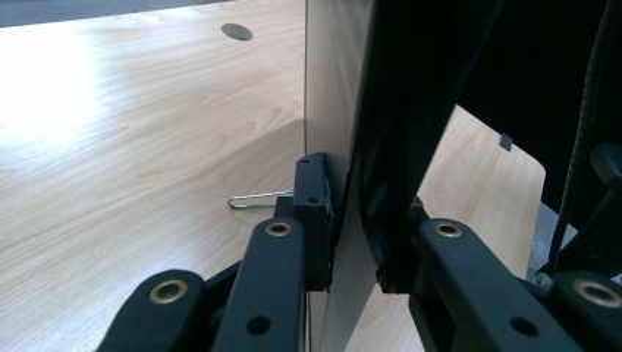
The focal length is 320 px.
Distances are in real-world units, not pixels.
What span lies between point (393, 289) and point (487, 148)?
0.518m

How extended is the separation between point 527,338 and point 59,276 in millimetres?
266

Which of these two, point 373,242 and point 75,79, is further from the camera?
point 75,79

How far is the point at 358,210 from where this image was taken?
0.074 meters

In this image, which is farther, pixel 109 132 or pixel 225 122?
pixel 225 122

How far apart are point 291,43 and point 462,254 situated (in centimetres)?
52.4

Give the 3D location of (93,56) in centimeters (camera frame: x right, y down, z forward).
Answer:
(-24.6, -13.5, 35.7)

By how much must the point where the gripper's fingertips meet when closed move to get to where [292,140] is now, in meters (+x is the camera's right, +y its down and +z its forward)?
(-0.032, -0.045, 0.267)

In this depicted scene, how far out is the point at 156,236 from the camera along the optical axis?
25.2 centimetres

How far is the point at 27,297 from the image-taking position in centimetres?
20.1

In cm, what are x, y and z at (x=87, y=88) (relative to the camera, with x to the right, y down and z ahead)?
(-23.0, -9.0, 32.4)

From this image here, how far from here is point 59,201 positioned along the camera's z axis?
9.61 inches

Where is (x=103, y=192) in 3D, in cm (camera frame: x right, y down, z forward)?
(-17.1, 1.4, 26.0)

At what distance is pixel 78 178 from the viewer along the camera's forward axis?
0.857 ft

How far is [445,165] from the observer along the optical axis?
0.452 m

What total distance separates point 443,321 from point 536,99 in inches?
34.16

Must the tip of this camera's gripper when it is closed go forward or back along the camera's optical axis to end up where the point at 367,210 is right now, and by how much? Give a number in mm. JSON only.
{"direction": "back", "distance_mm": 38}

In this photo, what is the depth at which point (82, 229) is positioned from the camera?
23.7 centimetres

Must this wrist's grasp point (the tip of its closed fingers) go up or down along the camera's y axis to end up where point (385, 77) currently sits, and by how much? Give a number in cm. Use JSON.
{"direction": "up", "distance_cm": 1.9}

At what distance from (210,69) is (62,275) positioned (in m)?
0.287

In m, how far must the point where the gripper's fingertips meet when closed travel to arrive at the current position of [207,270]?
0.180

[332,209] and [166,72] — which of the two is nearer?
[332,209]

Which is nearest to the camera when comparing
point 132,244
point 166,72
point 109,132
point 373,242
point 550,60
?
point 373,242

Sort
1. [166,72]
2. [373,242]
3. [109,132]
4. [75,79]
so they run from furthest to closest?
1. [166,72]
2. [75,79]
3. [109,132]
4. [373,242]

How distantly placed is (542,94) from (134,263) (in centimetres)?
87.3

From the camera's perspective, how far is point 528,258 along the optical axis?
38.2 centimetres

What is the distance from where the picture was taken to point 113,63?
0.359 m
